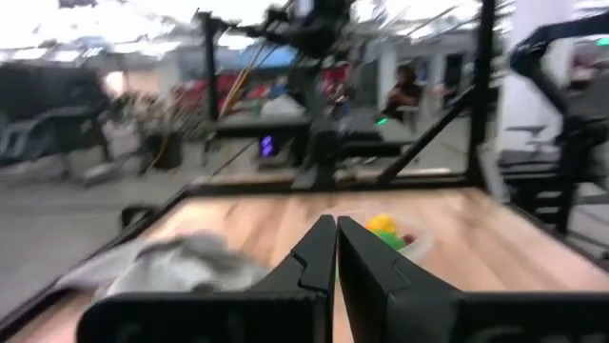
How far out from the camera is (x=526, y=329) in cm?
3.6

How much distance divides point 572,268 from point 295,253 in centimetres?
50.5

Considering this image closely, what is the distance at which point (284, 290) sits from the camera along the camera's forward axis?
0.189ft

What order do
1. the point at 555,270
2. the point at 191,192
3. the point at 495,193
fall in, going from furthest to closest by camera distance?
the point at 191,192, the point at 495,193, the point at 555,270

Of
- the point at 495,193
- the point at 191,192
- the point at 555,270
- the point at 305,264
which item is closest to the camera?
the point at 305,264

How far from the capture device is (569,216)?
27.72 inches

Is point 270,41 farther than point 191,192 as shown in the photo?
No

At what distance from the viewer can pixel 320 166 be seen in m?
0.775

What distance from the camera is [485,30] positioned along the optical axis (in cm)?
63.0

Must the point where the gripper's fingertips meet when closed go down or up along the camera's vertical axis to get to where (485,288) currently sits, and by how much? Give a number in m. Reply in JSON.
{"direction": "down", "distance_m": 0.126}

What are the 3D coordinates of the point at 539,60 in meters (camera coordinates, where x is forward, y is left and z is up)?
(0.717, -0.546, 0.267)

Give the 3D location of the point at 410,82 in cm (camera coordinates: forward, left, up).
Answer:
(346.0, -116.3, 103.2)

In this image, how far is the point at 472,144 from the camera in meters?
0.695

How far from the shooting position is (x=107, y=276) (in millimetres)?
495

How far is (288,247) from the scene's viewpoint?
0.537 metres

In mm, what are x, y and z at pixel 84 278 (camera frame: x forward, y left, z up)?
(482, 353, -165)

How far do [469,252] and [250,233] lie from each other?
386 mm

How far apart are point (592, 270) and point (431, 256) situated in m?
0.200

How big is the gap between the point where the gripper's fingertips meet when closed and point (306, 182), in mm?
693

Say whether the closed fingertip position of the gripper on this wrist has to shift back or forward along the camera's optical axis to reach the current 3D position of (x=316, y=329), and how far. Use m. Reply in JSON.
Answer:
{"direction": "back", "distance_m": 0.074}

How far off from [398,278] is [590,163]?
0.855 meters

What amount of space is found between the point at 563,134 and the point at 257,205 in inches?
28.21

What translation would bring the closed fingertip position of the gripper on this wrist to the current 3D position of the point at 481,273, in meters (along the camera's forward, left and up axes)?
(0.306, -0.227, -0.117)

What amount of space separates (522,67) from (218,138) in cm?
94.4

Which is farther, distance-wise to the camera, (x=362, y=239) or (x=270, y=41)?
(x=270, y=41)

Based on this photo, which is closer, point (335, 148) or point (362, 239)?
point (362, 239)

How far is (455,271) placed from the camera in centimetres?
42.5
